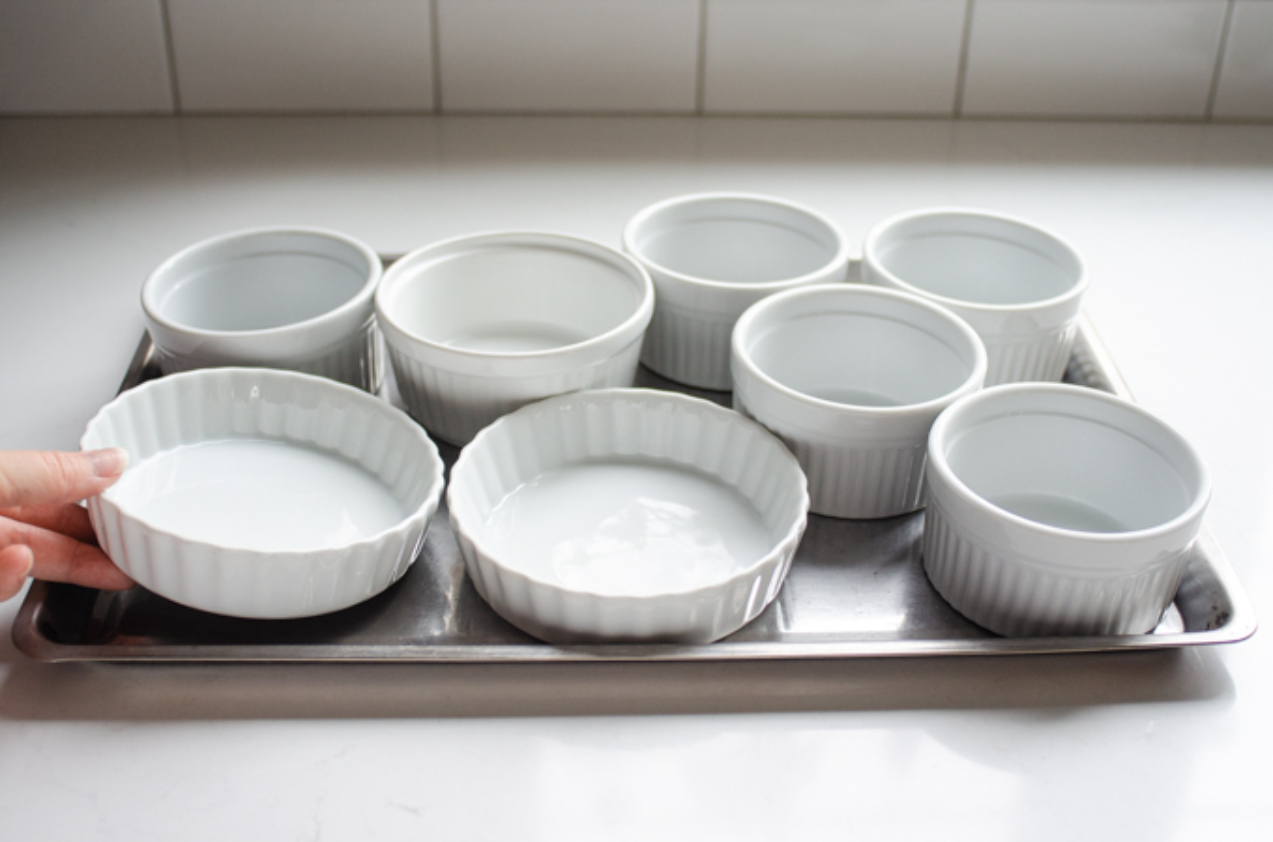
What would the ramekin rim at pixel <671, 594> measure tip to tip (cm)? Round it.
I'd guess 11cm.

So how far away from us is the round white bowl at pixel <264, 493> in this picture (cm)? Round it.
Maybe 59cm.

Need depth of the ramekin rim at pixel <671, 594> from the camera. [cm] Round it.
Maybe 52cm.

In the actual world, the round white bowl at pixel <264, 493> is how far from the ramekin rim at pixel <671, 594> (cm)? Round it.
I'd say 16cm.

